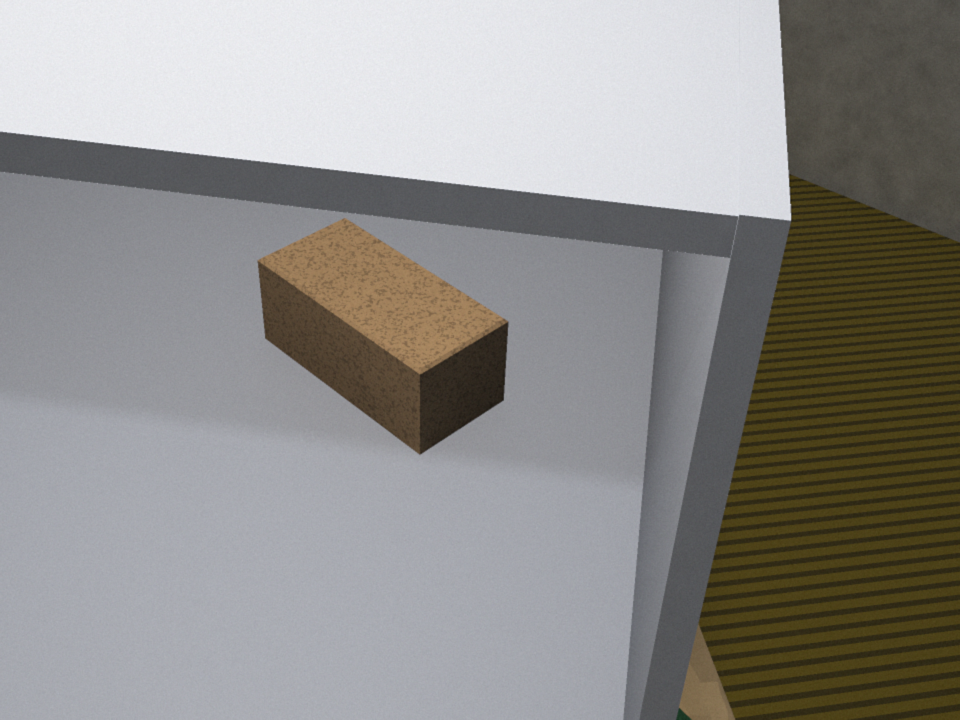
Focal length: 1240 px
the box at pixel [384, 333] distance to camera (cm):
29.3
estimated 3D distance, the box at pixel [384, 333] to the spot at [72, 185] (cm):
14.9
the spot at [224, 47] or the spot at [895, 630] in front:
spot at [224, 47]
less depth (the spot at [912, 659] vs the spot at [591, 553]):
spot at [591, 553]
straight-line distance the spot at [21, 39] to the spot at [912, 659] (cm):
208.5
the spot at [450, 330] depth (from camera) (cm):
29.4
